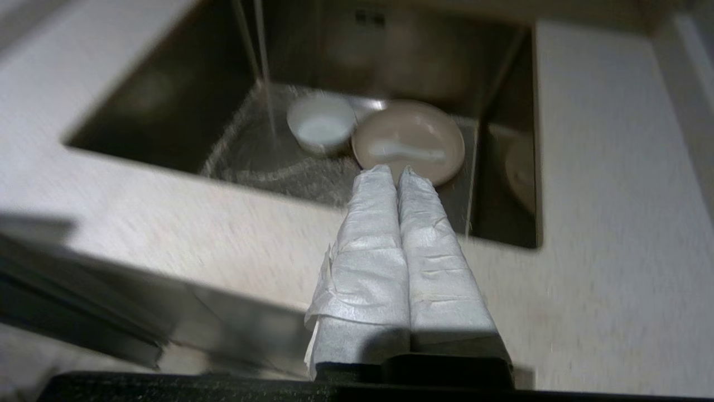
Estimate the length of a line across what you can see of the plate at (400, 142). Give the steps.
Real size ≈ 18.8 cm
Opposite edges: (351, 140), (465, 145)
Size in pixels = √((465 − 351)² + (145 − 140)²) = 114 px
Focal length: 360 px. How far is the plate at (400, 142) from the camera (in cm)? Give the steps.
Distance from the camera = focal length × real size ÷ size in pixels = 360 × 18.8 ÷ 114 = 59.4 cm
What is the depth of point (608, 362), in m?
0.25
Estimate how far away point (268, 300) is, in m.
0.26
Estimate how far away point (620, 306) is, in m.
0.28
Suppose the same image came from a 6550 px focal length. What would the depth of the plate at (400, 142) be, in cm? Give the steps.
Distance from the camera = focal length × real size ÷ size in pixels = 6550 × 18.8 ÷ 114 = 1080.2 cm
